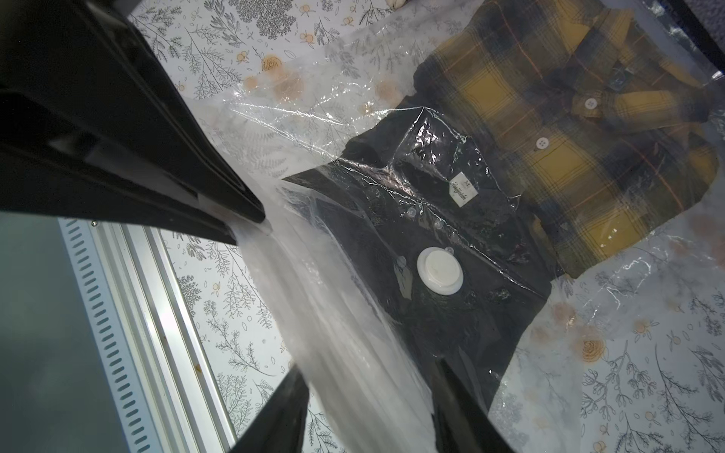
Compare the depth of point (599, 226) and point (87, 257); which is closer to the camera?
[1] point (87, 257) [2] point (599, 226)
2
Under 0.2 m from the camera, point (581, 116)?
[1] No [2] Yes
1
From the camera, how far is point (460, 286)?
[1] 0.14 m [2] 0.29 m
2
From where the camera sits, does point (121, 240) lie nearer than point (488, 256)?
[1] Yes [2] No
2
how far point (121, 240) from point (463, 54)
[1] 2.28 m [2] 0.51 m [3] 0.24 m [4] 1.08 m
2
